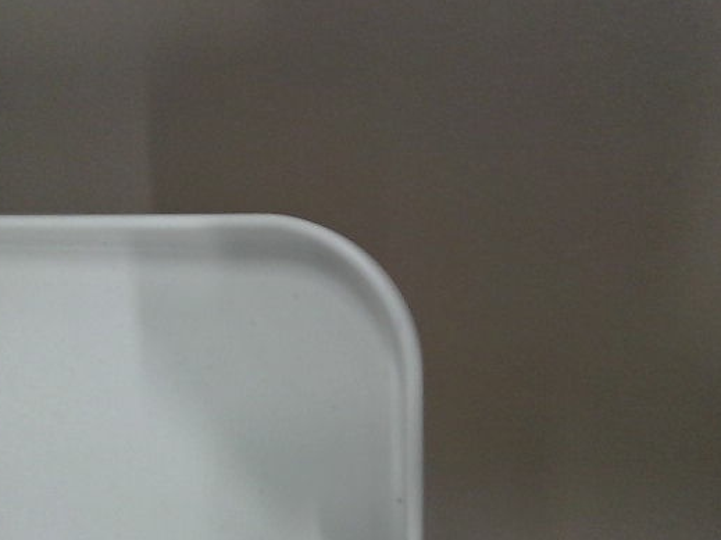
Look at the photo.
[request] Depth estimate for point x=499, y=507, please.
(1) 10.5 centimetres (2) 17.3 centimetres (3) 6.4 centimetres (4) 28.3 centimetres
[reply] 4
[request] Tell me the distance from the camera to point x=229, y=10.
(1) 9.4 centimetres (2) 20.1 centimetres (3) 13.7 centimetres (4) 29.4 centimetres
[reply] 4
[request] Depth estimate for point x=389, y=83, please.
(1) 13.4 centimetres (2) 27.4 centimetres (3) 3.2 centimetres (4) 6.5 centimetres
[reply] 2
[request] how far away is point x=636, y=103 from the camera in this shot
(1) 24.5 centimetres (2) 48.1 centimetres
[reply] 1
[request] What is the distance between the camera and point x=379, y=153?
(1) 8.0 centimetres (2) 18.4 centimetres (3) 12.1 centimetres (4) 27.9 centimetres
[reply] 4
